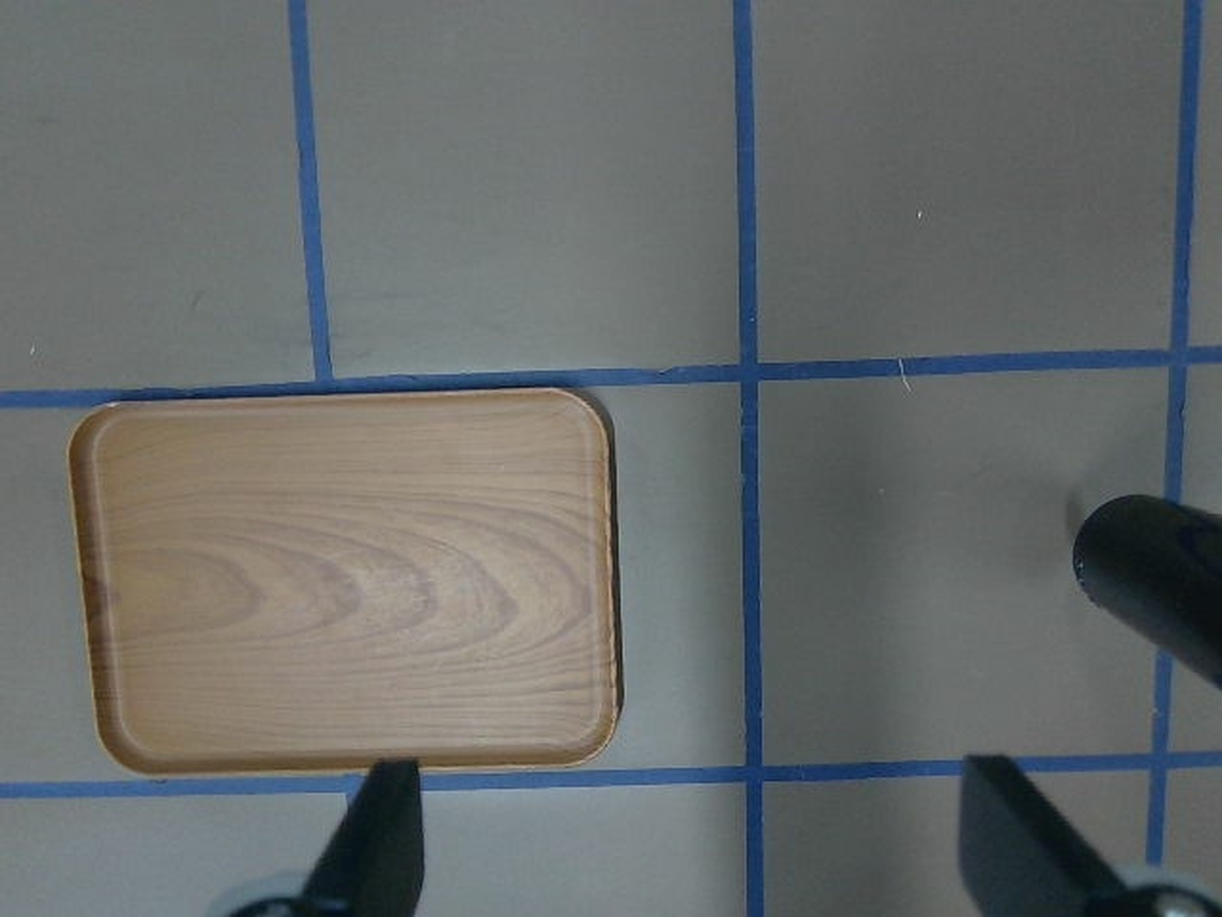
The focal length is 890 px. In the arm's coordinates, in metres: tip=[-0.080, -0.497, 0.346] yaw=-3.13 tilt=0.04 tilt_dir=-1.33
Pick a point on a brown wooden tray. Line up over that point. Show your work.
Brown wooden tray: at (337, 581)
Going straight down, the gripper lands at: (649, 518)
Error right in the picture ~ -0.183 m
Error up in the picture ~ -0.035 m
Picture right, in the arm's axes = (cos(yaw), sin(yaw)) = (cos(-3.13), sin(-3.13)) = (-1.000, -0.012)
Picture up, in the arm's axes = (-sin(yaw), cos(yaw)) = (0.012, -1.000)
Move = error right * picture right + error up * picture up = -0.183 * (-1.000, -0.012) + (-0.035) * (0.012, -1.000) = (0.183, 0.037) m
Target = tip + move = (-0.080, -0.497) + (0.183, 0.037) = (0.103, -0.460) m
Distance to move = sqrt(0.183**2 + 0.037**2) = 0.187 m
Already lined up (within 0.02 m)? 0.187 >= 0.02, so no
